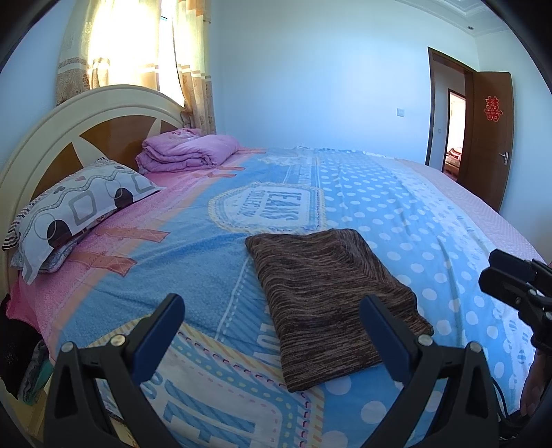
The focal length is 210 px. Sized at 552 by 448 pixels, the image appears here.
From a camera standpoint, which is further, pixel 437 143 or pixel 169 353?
pixel 437 143

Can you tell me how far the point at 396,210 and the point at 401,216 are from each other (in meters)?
0.04

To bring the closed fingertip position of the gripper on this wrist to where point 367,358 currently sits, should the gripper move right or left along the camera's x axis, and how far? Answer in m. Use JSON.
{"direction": "right", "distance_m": 0.111}

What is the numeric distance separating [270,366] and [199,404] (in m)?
0.09

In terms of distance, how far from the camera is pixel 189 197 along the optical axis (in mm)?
625

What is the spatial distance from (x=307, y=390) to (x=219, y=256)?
262 millimetres

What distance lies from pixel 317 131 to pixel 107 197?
2.15 meters

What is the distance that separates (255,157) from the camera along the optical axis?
3.715ft

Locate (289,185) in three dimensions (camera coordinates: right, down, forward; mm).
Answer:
(66, -166, 691)

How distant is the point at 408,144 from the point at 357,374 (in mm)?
2613

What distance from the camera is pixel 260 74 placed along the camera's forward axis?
1.84 meters

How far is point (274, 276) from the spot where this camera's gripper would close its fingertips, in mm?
145

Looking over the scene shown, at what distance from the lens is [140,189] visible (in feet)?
2.05

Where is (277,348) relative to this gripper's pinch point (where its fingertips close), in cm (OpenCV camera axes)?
(0.9, 10.0, 9.3)

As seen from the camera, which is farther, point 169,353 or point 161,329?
point 169,353

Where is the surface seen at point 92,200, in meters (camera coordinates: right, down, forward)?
(-0.494, -0.096, 0.430)

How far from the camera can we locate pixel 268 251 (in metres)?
0.31

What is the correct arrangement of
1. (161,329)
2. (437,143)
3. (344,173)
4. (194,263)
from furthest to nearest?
(437,143) > (344,173) > (194,263) > (161,329)

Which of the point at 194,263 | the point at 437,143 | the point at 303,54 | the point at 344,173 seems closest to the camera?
the point at 194,263

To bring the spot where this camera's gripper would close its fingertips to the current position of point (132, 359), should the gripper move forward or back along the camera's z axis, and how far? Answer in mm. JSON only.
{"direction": "back", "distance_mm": 76}

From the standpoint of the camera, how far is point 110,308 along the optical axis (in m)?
0.24

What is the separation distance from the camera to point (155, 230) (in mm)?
448

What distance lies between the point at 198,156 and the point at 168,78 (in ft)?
2.42

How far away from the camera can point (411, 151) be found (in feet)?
6.38

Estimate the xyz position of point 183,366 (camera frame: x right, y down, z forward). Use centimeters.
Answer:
(-9.7, 15.0, 19.1)

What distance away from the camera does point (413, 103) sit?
1.65 m

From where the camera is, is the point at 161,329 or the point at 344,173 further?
the point at 344,173
